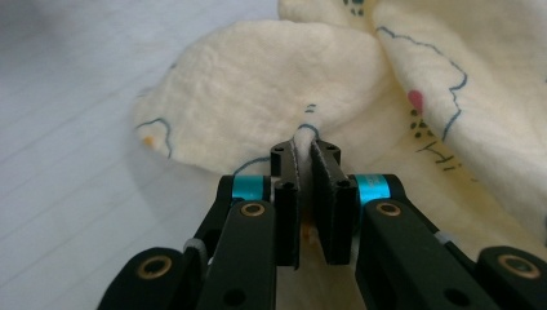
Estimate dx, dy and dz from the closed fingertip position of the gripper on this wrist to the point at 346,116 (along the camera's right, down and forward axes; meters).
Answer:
(0.021, -0.022, 0.001)

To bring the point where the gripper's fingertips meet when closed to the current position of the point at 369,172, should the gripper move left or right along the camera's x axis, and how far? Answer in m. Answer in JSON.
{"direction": "right", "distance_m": 0.027}

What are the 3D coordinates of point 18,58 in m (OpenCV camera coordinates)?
(-0.153, -0.058, 0.168)

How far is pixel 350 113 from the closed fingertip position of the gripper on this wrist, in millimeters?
32

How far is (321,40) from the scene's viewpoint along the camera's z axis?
11.7 cm

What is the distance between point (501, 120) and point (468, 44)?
0.037 meters

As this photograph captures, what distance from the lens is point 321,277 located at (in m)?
0.107

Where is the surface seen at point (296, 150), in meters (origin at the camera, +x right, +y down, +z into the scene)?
(0.008, -0.002, 0.103)

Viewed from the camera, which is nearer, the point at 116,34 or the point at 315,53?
the point at 315,53

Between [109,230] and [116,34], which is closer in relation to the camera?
[109,230]

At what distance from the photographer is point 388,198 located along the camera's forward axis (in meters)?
0.078

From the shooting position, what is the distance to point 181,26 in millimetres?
167

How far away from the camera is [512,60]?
4.13 inches

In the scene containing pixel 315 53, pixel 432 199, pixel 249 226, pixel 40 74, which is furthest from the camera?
pixel 40 74

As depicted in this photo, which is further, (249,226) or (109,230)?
(109,230)

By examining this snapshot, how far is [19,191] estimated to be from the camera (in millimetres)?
132

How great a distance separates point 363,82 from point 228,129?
0.193 ft

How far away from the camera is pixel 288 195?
0.251 ft

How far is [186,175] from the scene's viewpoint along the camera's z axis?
12.0cm

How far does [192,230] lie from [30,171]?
9.0 centimetres

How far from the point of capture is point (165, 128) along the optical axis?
11.8 centimetres

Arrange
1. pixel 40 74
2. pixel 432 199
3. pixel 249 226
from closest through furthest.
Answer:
1. pixel 249 226
2. pixel 432 199
3. pixel 40 74

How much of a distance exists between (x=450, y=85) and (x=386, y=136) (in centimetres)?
2.8

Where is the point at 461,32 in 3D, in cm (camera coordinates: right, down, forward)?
(7.6, -4.9, 11.3)

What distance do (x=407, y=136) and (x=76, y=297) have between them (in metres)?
0.145

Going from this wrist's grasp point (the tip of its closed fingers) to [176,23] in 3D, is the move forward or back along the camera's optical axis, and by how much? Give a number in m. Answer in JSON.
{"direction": "forward", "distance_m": 0.056}

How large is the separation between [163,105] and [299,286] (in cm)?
9.5
